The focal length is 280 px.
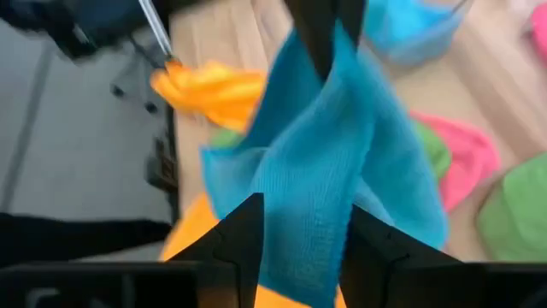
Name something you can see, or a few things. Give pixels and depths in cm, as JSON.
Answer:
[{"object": "cloth", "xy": [321, 171], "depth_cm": 9.2}]

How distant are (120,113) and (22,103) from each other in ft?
3.751

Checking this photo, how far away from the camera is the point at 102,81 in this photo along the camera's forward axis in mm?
2053

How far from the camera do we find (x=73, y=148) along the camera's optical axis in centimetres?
185.0

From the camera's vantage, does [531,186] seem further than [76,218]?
No

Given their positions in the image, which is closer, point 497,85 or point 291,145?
point 291,145

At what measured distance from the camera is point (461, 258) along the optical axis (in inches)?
11.76

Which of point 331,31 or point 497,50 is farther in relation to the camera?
point 497,50

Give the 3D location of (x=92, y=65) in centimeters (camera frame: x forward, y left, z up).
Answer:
(218.4, 142.2, 72.4)

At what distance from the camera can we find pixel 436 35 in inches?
14.38

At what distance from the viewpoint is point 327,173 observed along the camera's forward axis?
90mm

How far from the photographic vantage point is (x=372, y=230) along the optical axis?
0.073m

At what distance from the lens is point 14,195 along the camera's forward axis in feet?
6.001

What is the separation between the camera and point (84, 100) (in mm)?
2031

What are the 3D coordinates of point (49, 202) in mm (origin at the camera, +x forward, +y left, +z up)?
(1711, 1388, -288)

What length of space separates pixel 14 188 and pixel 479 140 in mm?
2528

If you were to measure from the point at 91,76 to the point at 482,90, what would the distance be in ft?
8.141

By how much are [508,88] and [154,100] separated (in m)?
1.805
